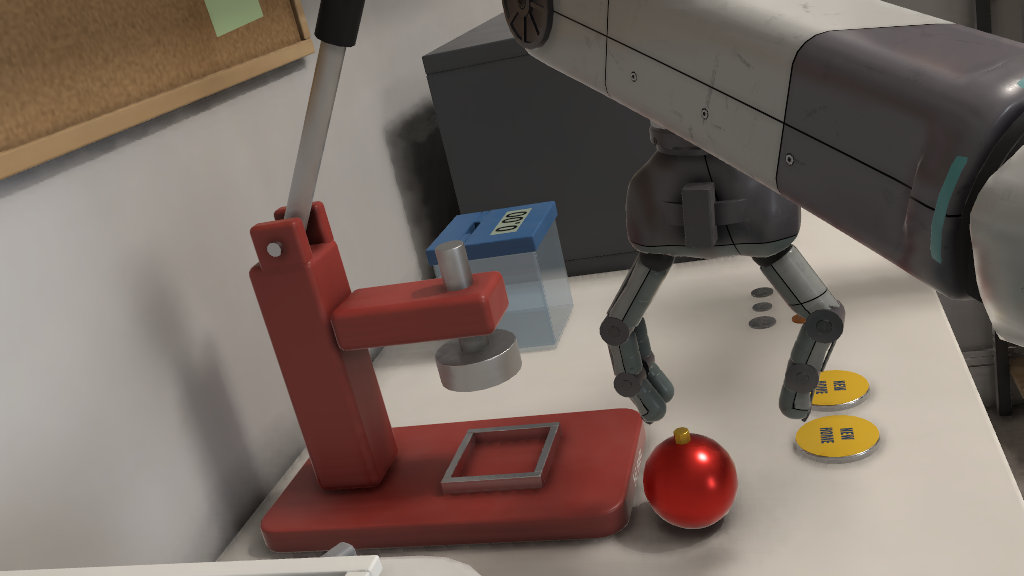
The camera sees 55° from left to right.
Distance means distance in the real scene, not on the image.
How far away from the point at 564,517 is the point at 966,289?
0.389 metres

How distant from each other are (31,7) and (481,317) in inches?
13.10

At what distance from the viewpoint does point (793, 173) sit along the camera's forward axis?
0.326m

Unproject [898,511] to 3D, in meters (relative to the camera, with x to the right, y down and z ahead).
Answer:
(0.233, 0.135, 0.589)

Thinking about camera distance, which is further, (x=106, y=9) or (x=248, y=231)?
(x=248, y=231)

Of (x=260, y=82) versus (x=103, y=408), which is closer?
(x=103, y=408)

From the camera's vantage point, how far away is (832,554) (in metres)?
0.566

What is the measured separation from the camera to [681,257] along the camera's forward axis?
3.475 ft

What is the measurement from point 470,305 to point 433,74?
478 mm

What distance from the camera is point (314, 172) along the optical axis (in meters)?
0.648

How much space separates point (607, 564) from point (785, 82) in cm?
37.2

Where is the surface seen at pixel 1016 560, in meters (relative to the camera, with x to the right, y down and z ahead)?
(0.273, 0.147, 0.528)

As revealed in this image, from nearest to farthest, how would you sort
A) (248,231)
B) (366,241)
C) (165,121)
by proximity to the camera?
(165,121), (248,231), (366,241)

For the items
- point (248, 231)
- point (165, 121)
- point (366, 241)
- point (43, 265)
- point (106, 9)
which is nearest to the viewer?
point (43, 265)

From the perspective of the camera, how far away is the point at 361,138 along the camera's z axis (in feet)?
3.408

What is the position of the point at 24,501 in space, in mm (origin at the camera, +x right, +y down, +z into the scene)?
(-275, 120, 551)

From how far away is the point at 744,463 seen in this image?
673mm

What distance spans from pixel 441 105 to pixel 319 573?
2.643ft

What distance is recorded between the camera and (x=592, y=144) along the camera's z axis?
1034 mm

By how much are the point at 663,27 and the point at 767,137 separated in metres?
0.067

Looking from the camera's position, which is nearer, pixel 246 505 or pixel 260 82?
pixel 246 505

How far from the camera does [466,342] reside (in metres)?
0.664

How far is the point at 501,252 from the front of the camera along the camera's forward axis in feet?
2.930
